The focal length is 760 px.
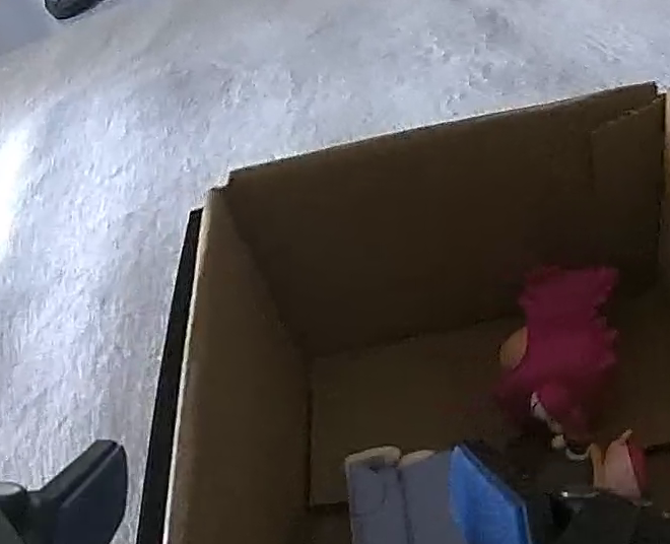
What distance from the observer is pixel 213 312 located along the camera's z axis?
0.696 ft

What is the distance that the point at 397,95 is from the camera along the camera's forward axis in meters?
0.43

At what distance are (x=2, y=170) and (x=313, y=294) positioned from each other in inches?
14.26

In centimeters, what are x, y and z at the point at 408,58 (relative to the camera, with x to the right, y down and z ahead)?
(4.7, -13.3, 45.8)

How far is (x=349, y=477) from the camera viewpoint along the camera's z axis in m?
0.21

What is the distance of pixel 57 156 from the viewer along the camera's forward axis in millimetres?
512

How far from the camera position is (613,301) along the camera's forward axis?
27.0cm

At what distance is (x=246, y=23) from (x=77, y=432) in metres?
0.36

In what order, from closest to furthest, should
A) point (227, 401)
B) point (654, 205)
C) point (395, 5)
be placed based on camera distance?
point (227, 401) < point (654, 205) < point (395, 5)

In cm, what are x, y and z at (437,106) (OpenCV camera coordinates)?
(5.8, -9.3, 41.5)

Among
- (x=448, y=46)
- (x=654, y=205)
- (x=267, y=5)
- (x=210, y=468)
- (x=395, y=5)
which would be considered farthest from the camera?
(x=267, y=5)

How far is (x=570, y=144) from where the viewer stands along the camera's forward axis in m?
0.23

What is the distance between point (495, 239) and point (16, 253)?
12.42 inches

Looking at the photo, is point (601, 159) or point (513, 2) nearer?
point (601, 159)

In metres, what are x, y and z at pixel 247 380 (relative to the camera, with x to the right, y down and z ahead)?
(-0.026, 0.033, 0.226)

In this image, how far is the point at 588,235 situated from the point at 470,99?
177 millimetres

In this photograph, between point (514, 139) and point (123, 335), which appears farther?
point (123, 335)

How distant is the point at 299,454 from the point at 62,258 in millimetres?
229

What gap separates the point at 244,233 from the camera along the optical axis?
25.1 cm

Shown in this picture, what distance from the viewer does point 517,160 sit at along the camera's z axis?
231 mm

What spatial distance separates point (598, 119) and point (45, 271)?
0.32 meters

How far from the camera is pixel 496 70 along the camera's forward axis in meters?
0.42

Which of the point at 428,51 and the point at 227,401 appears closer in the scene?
the point at 227,401
